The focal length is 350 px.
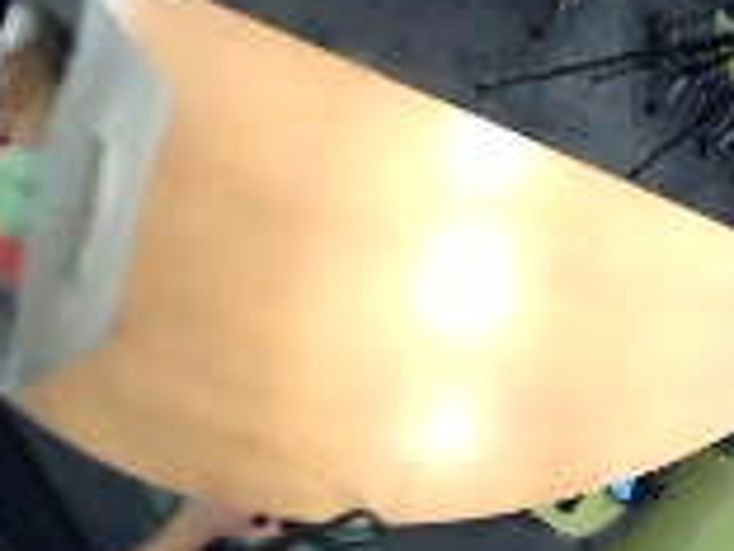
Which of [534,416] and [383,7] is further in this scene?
[383,7]

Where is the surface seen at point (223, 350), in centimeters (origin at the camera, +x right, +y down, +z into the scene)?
(-11.9, 6.5, 30.0)

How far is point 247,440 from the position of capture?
0.31 meters

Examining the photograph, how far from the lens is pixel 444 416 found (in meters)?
0.36

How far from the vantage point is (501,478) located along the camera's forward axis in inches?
15.23

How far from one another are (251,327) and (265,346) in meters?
0.02

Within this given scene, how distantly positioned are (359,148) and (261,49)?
0.424 ft

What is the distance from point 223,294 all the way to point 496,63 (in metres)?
1.27

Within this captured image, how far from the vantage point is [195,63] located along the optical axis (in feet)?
0.88

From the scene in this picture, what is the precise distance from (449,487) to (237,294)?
28.9 centimetres

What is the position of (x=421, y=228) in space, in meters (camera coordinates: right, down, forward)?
(0.051, -0.044, 0.340)

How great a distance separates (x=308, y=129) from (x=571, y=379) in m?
0.42

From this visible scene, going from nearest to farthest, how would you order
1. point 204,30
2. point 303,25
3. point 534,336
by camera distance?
1. point 204,30
2. point 534,336
3. point 303,25

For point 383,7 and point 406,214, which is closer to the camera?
point 406,214

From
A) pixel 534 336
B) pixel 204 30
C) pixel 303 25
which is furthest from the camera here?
pixel 303 25

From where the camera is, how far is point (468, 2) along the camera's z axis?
108.4 centimetres

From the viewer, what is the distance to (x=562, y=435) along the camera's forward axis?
41.2 centimetres

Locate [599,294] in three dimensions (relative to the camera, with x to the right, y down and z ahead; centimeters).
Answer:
(30.0, 4.0, 41.0)

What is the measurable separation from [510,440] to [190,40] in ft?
1.70

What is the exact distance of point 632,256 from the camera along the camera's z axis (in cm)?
42.1

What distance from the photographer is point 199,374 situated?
295 millimetres

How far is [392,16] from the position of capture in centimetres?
104.0

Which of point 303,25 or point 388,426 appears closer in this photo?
point 388,426
